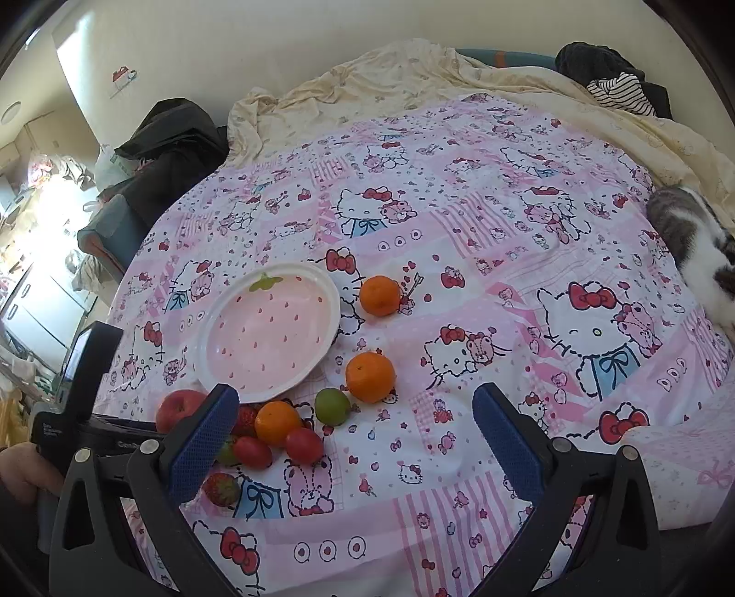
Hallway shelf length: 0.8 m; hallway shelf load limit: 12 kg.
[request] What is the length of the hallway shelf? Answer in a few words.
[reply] 0.8 m
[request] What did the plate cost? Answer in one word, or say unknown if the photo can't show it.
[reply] Unknown
[request] the depth at the spot @ <414, 69>? Measure in centimetres.
[reply] roughly 98.6 cm
[request] If you stretched a string from the plate @ <221, 331> straight to the spot @ <414, 69>, how long would it be? Measure in centimetres.
[reply] roughly 140.5 cm
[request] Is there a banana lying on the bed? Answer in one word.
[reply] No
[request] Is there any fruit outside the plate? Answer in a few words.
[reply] Yes, several pieces.
